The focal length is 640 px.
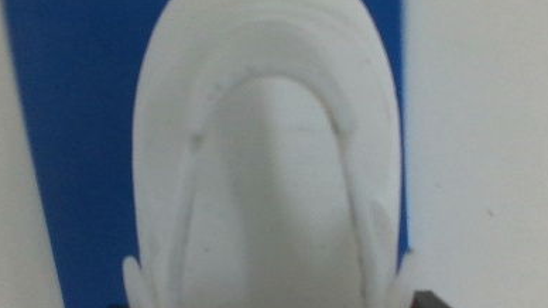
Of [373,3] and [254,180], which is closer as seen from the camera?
[254,180]

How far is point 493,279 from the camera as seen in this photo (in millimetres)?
174

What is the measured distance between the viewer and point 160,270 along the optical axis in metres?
0.113

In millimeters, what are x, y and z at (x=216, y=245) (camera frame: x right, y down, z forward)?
(-10, 16, 111)

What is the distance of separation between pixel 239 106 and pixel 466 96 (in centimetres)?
7.3

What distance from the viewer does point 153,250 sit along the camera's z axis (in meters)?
0.117

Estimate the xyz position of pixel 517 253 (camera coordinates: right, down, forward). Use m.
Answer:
(0.066, 0.027, 0.175)

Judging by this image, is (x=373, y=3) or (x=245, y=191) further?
(x=373, y=3)

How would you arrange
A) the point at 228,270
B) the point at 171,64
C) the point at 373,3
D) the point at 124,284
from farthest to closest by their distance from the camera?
1. the point at 124,284
2. the point at 373,3
3. the point at 171,64
4. the point at 228,270

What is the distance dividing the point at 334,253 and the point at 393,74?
0.065m

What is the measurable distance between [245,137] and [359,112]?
0.085 feet

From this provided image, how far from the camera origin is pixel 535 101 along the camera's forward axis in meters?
0.160

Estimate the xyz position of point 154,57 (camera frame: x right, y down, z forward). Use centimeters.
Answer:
(-2.7, -2.1, 14.3)

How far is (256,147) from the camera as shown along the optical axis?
112 millimetres

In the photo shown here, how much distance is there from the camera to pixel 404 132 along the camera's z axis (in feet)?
0.541

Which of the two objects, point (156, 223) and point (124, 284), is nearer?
point (156, 223)

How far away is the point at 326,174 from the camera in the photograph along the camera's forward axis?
113 mm

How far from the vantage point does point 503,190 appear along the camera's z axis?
16.8 cm

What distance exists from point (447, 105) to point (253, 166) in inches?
2.79

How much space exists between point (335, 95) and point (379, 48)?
0.138 feet

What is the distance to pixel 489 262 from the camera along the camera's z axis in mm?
177

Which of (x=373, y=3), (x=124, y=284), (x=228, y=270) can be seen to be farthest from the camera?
(x=124, y=284)
